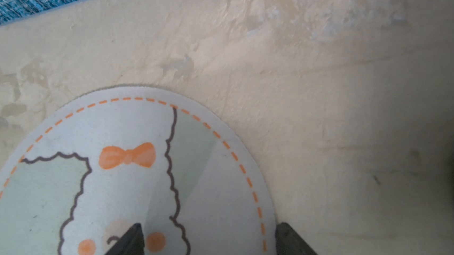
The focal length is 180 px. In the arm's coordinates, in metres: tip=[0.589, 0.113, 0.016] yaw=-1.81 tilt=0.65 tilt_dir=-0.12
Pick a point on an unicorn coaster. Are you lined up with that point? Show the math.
Unicorn coaster: pixel (131, 157)
Where the gripper would land if it went straight down: (211, 234)
Gap right in the image ≈ -0.049 m
Gap up in the image ≈ 0.040 m
Image right, in the arm's axes = (cos(yaw), sin(yaw)) = (cos(-1.81), sin(-1.81)) = (-0.237, -0.972)
Image up, in the arm's axes = (-sin(yaw), cos(yaw)) = (0.972, -0.237)
Move = gap right × image right + gap up × image up = -0.049 × (-0.237, -0.972) + 0.040 × (0.972, -0.237) = (0.050, 0.038) m
New position = tip + move = (0.589, 0.113) + (0.050, 0.038) = (0.639, 0.151) m
Distance to move = √(0.050² + 0.038²) = 0.063 m
Lined up (within 0.02 m)? 0.063 ≥ 0.02, so no
